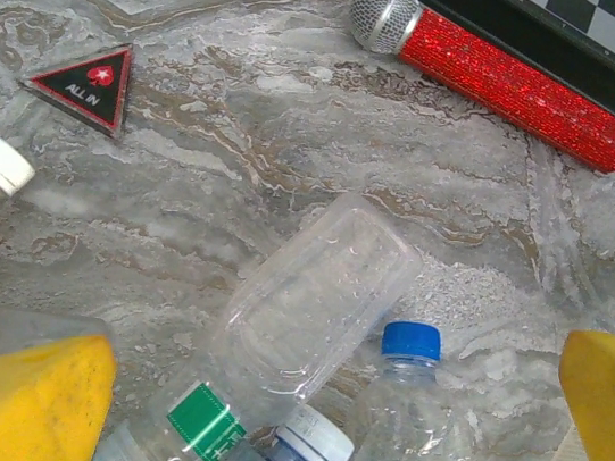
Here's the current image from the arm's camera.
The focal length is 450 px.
My fingers vs the small red-and-black triangle: how far apart, left to right?
(a) right 14.7 cm
(b) left 14.7 cm
b
how far forward along the approach axis is the blue cap relative to the finger tips
(a) 6.8 cm
(b) 10.1 cm
(c) 4.6 cm
(d) 14.8 cm
b
Is moving up or moving down in the wrist cam view what aims the gripper at the small red-and-black triangle?
(a) up
(b) down
a
How far forward along the gripper's axis does the glittering red bar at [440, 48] sit relative to the gripper's fingertips?
(a) 25.4 cm
(b) 2.5 cm
(c) 5.4 cm
(d) 11.7 cm
a
Up or down, and how much, to bring the fingers in line with the glittering red bar in the wrist camera picture?
(a) down 2.8 cm
(b) up 2.8 cm
b
Determine the left-right offset of the blue cap from the fingertips.
(a) left 3.9 cm
(b) right 3.9 cm
b
How far to the side of the end effector does the glittering red bar lie?
(a) left 7.4 cm
(b) right 7.4 cm
b
